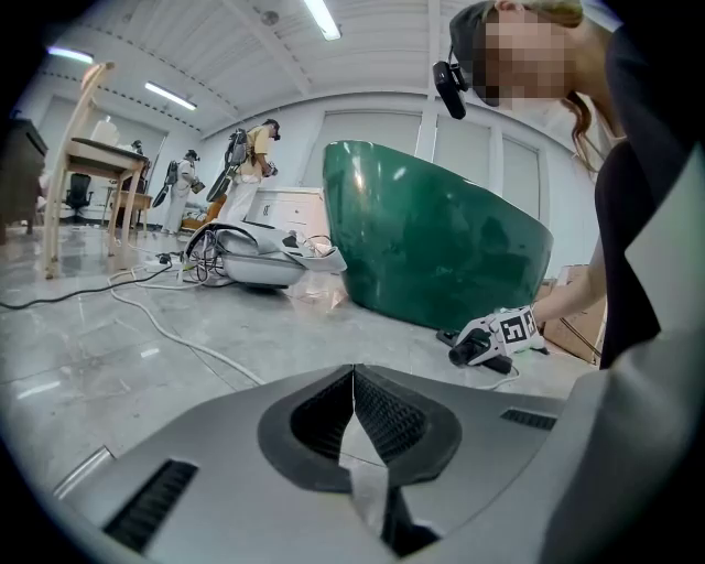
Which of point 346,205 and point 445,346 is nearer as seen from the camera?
point 445,346

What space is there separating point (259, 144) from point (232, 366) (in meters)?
2.10

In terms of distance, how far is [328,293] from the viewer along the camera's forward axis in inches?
31.50

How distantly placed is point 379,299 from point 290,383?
588 mm

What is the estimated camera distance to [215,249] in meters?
0.44

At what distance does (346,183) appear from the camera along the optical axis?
0.56m

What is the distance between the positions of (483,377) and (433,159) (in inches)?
96.85

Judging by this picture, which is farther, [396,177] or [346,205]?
[346,205]

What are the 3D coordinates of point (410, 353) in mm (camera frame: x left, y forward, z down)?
(-149, 395, 178)

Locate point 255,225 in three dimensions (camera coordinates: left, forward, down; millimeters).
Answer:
(412, 630, -249)

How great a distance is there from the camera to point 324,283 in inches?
39.55

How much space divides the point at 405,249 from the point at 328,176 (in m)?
0.43

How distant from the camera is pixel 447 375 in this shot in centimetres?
31.9

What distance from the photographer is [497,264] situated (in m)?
0.50

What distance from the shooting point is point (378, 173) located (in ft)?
1.65

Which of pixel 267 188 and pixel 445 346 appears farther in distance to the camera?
pixel 267 188

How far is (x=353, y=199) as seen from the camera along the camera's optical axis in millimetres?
563

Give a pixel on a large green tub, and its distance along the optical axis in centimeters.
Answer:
[441, 241], 51.7 centimeters
